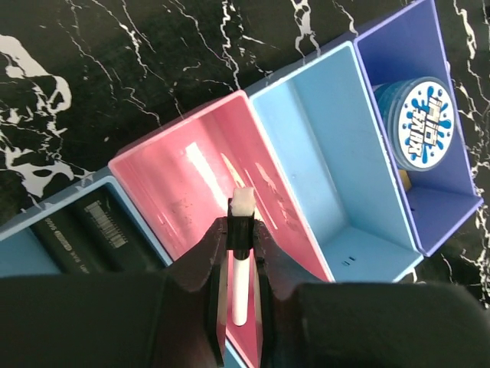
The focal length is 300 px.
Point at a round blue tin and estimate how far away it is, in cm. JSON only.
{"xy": [416, 106], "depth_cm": 19.7}
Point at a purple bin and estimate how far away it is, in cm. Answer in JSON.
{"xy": [400, 47], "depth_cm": 22.4}
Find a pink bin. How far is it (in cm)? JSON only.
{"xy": [179, 174], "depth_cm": 21.3}
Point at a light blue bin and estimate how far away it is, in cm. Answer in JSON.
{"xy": [314, 109], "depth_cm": 23.4}
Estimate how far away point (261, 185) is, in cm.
20.7
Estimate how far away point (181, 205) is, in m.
0.22
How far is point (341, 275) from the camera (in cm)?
24.0
